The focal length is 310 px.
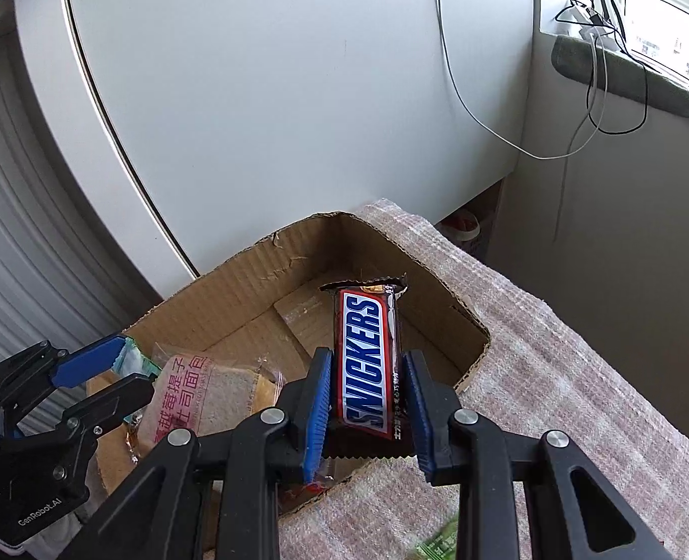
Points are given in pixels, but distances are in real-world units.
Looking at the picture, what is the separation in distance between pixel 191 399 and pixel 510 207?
71.4 centimetres

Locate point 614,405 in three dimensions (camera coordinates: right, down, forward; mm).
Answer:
(207, 98, 155)

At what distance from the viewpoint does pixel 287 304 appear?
0.263m

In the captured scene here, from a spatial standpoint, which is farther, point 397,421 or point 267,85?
point 267,85

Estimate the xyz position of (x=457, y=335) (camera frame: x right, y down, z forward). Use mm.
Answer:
(72, 36, 187)

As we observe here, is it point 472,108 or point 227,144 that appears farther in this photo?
point 472,108

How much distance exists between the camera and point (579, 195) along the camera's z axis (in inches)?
17.63

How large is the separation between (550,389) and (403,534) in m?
0.144

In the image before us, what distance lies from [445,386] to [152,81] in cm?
25.4

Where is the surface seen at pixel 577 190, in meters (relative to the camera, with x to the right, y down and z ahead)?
(0.441, -0.172, 0.447)

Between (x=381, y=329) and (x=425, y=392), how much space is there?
34mm

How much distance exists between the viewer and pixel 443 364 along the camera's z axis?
210 mm

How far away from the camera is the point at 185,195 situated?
228 millimetres

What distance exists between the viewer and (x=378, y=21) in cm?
22.2

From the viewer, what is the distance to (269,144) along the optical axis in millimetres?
251

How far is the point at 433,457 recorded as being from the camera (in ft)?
0.220

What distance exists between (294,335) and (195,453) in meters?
0.183

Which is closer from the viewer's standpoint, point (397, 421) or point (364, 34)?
point (397, 421)

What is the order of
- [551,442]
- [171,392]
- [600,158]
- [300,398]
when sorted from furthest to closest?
[600,158] → [171,392] → [300,398] → [551,442]

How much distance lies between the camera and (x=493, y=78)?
1.172 feet

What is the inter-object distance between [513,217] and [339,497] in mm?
684

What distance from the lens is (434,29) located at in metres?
0.257

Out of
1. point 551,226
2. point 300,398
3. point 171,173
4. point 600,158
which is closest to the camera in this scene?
point 300,398
